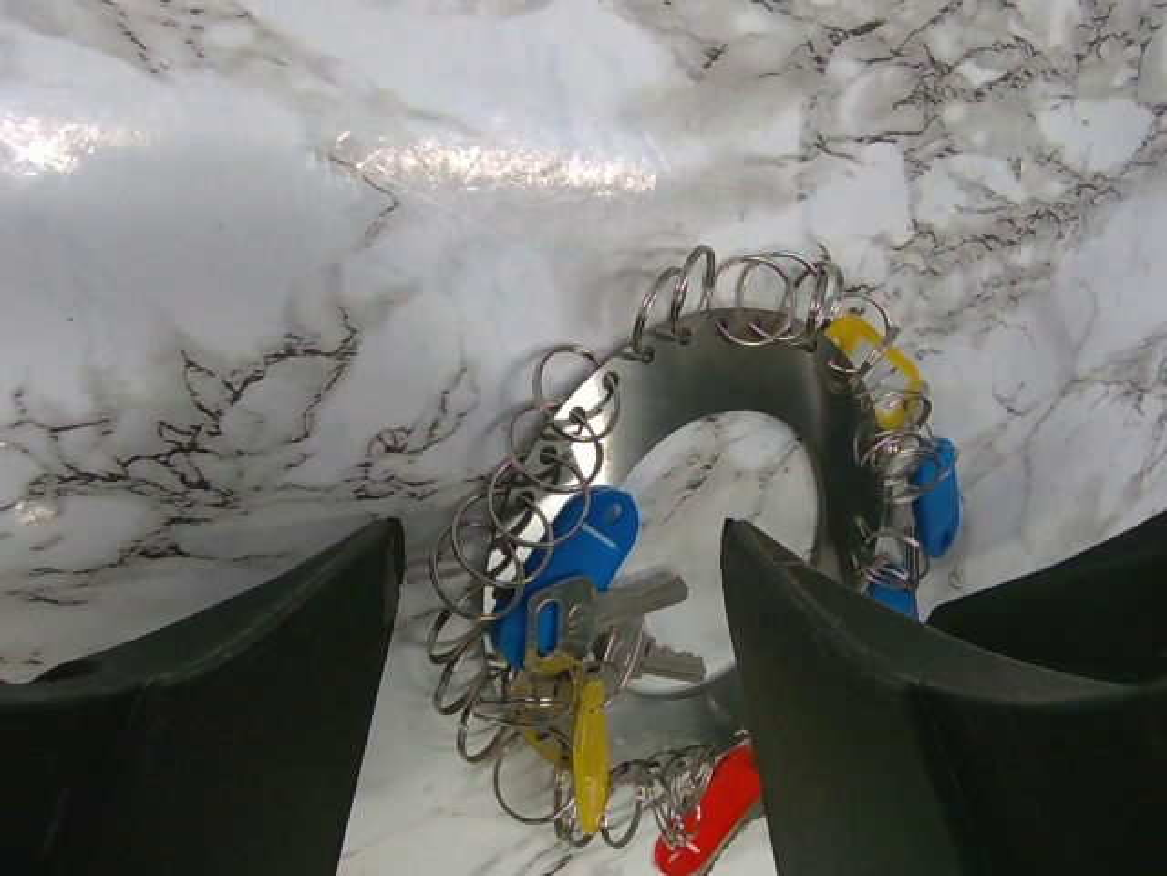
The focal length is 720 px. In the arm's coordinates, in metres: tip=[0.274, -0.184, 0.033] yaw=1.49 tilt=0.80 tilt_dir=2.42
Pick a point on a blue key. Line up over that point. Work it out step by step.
Blue key: at (602, 542)
Spot straight below the gripper: (517, 510)
Gap right in the image ~ 0.020 m
Gap up in the image ~ -0.010 m
Image right, in the arm's axes = (cos(yaw), sin(yaw)) = (cos(1.49), sin(1.49)) = (0.081, 0.997)
Image up, in the arm's axes = (-sin(yaw), cos(yaw)) = (-0.997, 0.081)
Move = gap right * image right + gap up * image up = 0.020 * (0.081, 0.997) + (-0.010) * (-0.997, 0.081) = (0.012, 0.019) m
New position = tip + move = (0.274, -0.184) + (0.012, 0.019) = (0.286, -0.165) m
Distance to move = sqrt(0.012**2 + 0.019**2) = 0.022 m
Lined up before moving (within 0.02 m)? 0.022 >= 0.02, so no
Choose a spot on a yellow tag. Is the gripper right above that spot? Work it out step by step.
Yellow tag: at (589, 747)
Spot straight below the gripper: (517, 510)
Gap right in the image ~ 0.012 m
Gap up in the image ~ -0.060 m
Image right, in the arm's axes = (cos(yaw), sin(yaw)) = (cos(1.49), sin(1.49)) = (0.081, 0.997)
Image up, in the arm's axes = (-sin(yaw), cos(yaw)) = (-0.997, 0.081)
Move = gap right * image right + gap up * image up = 0.012 * (0.081, 0.997) + (-0.060) * (-0.997, 0.081) = (0.061, 0.007) m
New position = tip + move = (0.274, -0.184) + (0.061, 0.007) = (0.335, -0.177) m
Distance to move = sqrt(0.061**2 + 0.007**2) = 0.061 m
Lined up (within 0.02 m)? 0.061 >= 0.02, so no
